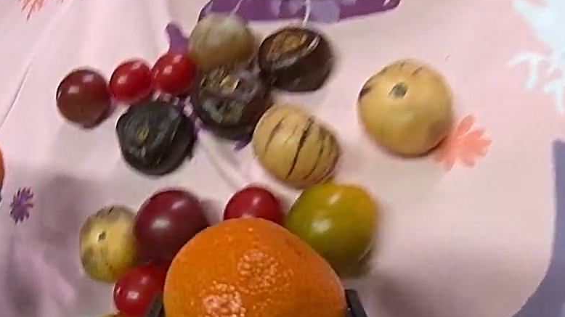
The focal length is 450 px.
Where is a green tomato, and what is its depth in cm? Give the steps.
Pixel: (332, 219)
Edge pixels: (305, 190), (371, 249)
Apparent size = sqrt((371 - 305)^2 + (249 - 190)^2) = 89 px
Actual size: about 3.8 cm
Depth = focal length * actual size / apparent size = 450 * 3.8 / 89 = 19.2 cm
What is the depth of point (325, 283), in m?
0.104
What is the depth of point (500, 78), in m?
0.210
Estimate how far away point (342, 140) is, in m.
0.229
